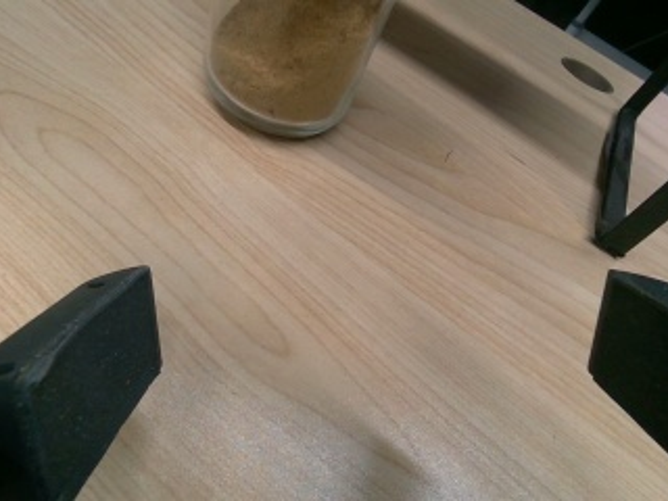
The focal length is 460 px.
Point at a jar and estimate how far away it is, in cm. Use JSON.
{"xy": [293, 63], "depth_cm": 10.5}
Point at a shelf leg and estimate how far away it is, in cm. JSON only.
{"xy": [623, 178], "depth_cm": 17.1}
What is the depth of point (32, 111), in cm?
9.8
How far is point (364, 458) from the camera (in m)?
0.076
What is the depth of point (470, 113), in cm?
17.0
